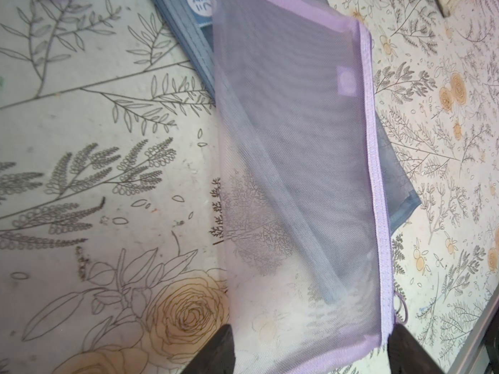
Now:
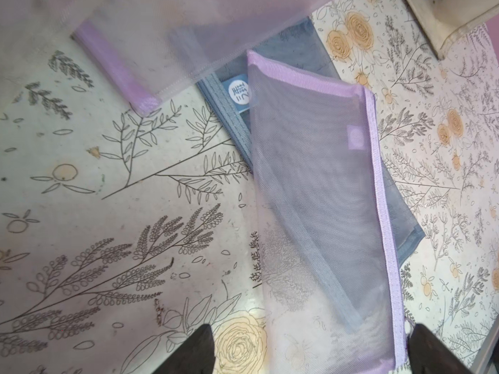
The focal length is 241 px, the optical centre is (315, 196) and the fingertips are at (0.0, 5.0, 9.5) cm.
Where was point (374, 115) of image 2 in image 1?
[369, 58]
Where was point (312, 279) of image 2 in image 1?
[289, 240]
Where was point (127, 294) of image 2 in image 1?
[35, 237]
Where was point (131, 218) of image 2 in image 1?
[43, 139]
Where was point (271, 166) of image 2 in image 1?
[241, 100]
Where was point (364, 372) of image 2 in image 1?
[346, 348]
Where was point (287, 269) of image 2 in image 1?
[257, 226]
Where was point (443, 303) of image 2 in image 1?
[436, 279]
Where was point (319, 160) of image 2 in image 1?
[302, 103]
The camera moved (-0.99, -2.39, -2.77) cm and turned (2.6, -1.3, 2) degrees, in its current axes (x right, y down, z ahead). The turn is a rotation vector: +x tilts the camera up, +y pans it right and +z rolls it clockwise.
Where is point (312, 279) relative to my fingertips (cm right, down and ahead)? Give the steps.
In image 1: (289, 240)
Lens distortion: small, but non-square pixels can throw off triangulation
Depth by eye ≈ 17.8 cm
Right of the camera ≈ -0.2 cm
Down from the camera ≈ 5.7 cm
From the fingertips = (right, down, depth) - fingertips = (-0.2, 5.7, 17.8) - (0.0, 5.0, 9.5) = (-0.2, 0.7, 8.3) cm
If I closed now, would that point be between the fingertips? no
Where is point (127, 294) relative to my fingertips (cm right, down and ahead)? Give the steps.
In image 1: (35, 237)
Lens distortion: small
With the camera's turn undone = (35, 237) rotated by (-2.6, 1.3, -2) degrees = (47, 257)
Parallax in x = 47 - 127 = -80 px
Pixels from centre = 47 - 315 = -268 px
Depth = (focal length · move right - pixels from centre · move ahead) / parallax = (241 · (-0.99) - (-268) · (-2.77)) / (-80) = (-238.59 - 742.36) / (-80) = -980.95 / (-80) = 12.3 cm
Right of the camera ≈ -9.6 cm
Down from the camera ≈ 4.7 cm
From the fingertips = (right, down, depth) - fingertips = (-9.6, 4.7, 12.3) - (0.0, 5.0, 9.5) = (-9.6, -0.3, 2.8) cm
If I closed now, would that point be between the fingertips? no
